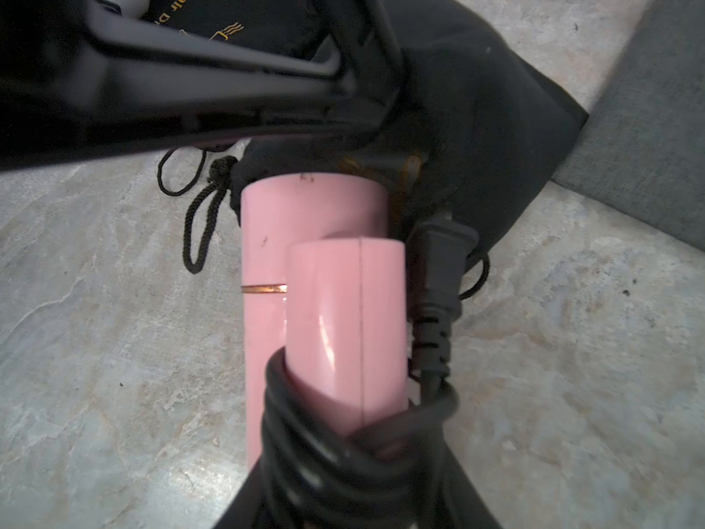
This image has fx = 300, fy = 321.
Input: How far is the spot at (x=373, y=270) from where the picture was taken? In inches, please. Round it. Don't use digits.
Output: three inches
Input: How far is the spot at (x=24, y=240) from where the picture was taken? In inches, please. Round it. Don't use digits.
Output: twelve inches
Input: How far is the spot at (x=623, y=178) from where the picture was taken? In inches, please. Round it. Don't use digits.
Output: nine inches
